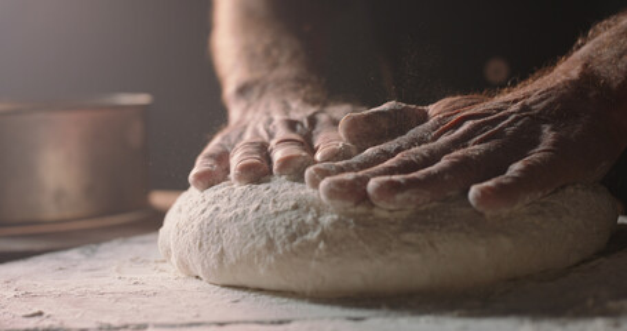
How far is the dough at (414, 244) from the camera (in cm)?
59.4
